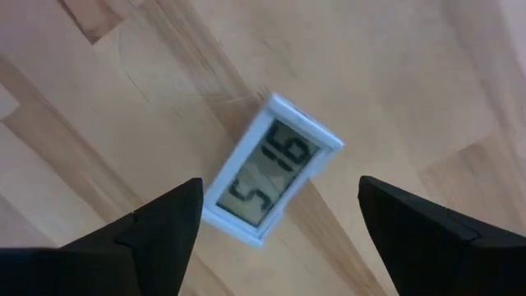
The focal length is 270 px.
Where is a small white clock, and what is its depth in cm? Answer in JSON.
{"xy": [269, 171], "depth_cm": 11.8}
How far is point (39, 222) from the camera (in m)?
0.14
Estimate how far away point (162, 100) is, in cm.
11.9
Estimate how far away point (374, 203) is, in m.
0.10
